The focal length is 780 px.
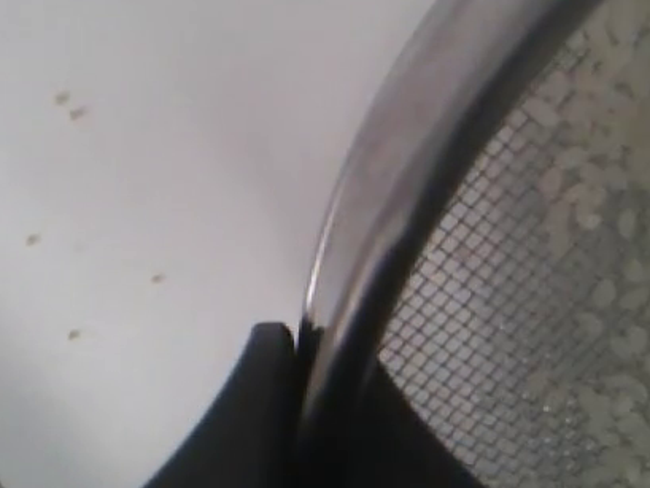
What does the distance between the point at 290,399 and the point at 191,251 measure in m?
0.056

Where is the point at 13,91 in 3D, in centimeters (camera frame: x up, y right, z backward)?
(2.6, -5.3, -13.0)

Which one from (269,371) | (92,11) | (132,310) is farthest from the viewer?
(132,310)

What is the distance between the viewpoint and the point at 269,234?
0.471 feet

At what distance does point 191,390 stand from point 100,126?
0.178ft

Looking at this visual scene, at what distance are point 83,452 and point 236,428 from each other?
82mm

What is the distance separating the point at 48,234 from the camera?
140 mm

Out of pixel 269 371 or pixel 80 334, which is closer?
pixel 269 371

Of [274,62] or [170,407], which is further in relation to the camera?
[170,407]

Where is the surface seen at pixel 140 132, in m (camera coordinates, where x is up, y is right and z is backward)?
(0.019, -0.032, -0.135)

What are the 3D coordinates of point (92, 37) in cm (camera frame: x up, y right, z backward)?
(3.5, -3.9, -12.8)

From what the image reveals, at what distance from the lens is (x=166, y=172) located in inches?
5.42

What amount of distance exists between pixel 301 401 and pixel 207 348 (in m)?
0.062

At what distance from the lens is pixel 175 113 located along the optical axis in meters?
0.134

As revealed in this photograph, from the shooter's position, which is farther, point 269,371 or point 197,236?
point 197,236

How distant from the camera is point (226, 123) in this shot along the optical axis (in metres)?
0.135

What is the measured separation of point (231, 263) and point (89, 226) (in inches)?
1.04

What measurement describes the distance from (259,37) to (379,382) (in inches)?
2.51

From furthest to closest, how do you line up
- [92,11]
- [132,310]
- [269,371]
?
[132,310] → [92,11] → [269,371]

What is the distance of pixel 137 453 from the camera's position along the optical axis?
0.158m

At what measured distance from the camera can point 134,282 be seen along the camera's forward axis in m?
0.145

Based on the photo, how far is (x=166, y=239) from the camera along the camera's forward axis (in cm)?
14.2

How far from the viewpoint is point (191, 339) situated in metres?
0.150
